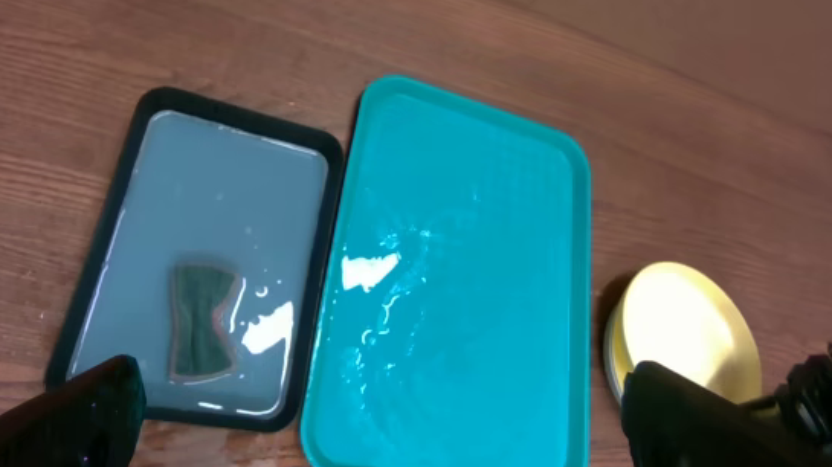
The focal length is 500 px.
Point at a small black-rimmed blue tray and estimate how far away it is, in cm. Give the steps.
Pixel: (156, 206)
Endpoints: (164, 420), (253, 112)
Size in pixels = √((253 − 164)² + (420 − 112)²) = 321 px
Physical size ≈ 27.6 cm
Depth = focal length × physical size ÷ size in pixels = 500 × 27.6 ÷ 321 = 43.0 cm
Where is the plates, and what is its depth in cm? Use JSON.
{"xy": [681, 330], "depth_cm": 60.0}
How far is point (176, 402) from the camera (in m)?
0.400
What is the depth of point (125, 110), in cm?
45.4
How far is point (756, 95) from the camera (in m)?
0.776
